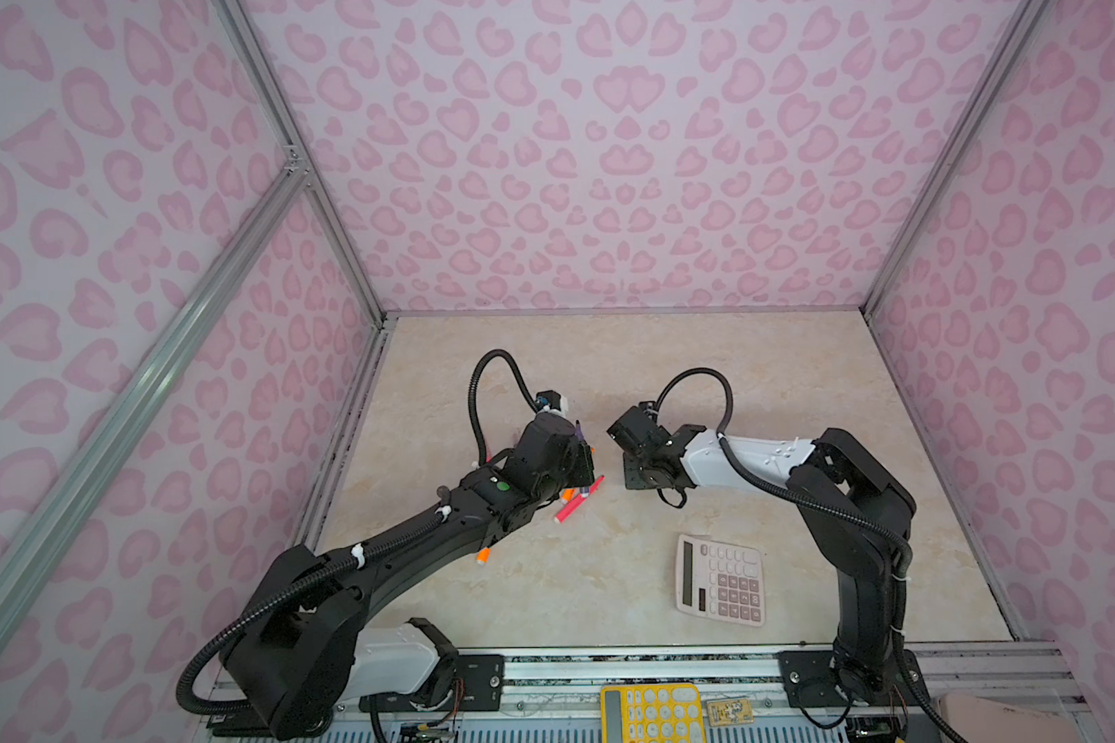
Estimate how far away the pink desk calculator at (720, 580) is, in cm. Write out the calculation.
Real size ≈ 11.6 cm
Opposite edges: (714, 618), (727, 543)
Size in the image = √((727 − 714)² + (618 − 543)²) = 76 px
Focal length ≈ 520 px
Distance = focal length × real size ÷ size in the image = 520 × 11.6 ÷ 76 = 79.4 cm
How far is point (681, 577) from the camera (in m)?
0.810
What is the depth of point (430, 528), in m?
0.525
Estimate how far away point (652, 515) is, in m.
0.912
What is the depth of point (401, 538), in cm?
50.3
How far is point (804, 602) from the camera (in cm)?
82.1
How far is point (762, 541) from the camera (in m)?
0.887
